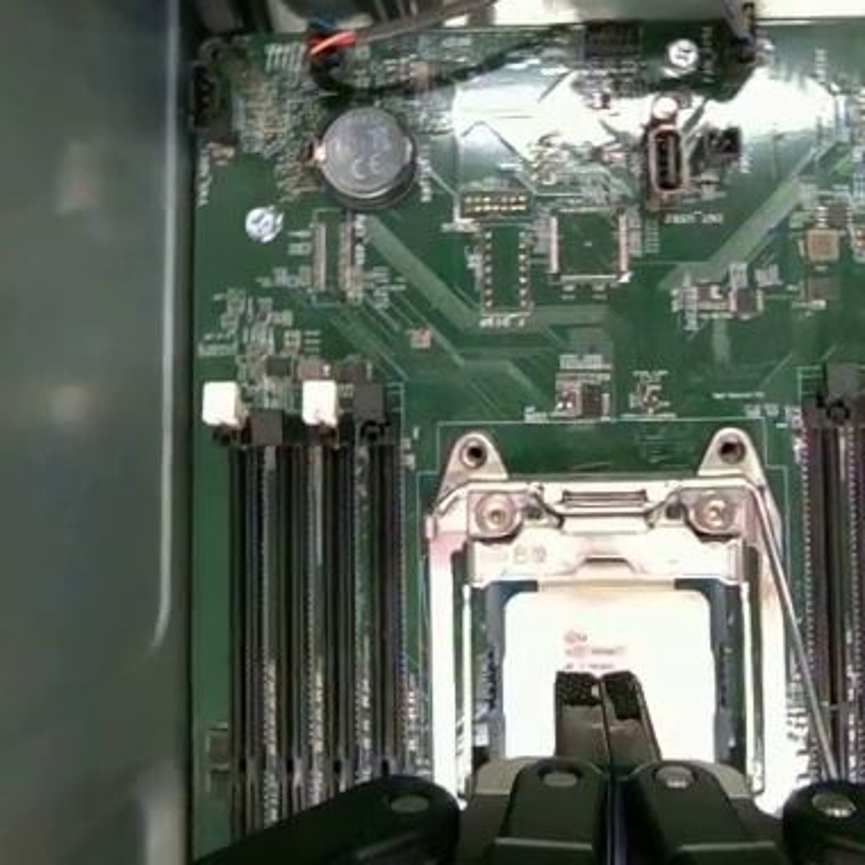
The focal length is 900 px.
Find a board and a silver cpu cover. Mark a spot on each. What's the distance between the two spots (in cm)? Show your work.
Board: at (586, 290), depth ≈ 19.9 cm
Silver cpu cover: at (561, 574), depth ≈ 18.8 cm
Gap across the image ≈ 6.0 cm
Depth gap = 19.9 - 18.8 = 1.1 cm
Straight-line distance = √(gap across the image² + depth gap²) = √(6.0² + 1.1²) = 6.1 cm
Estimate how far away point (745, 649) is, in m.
0.187
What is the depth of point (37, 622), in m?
0.146
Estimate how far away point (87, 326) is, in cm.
16.3
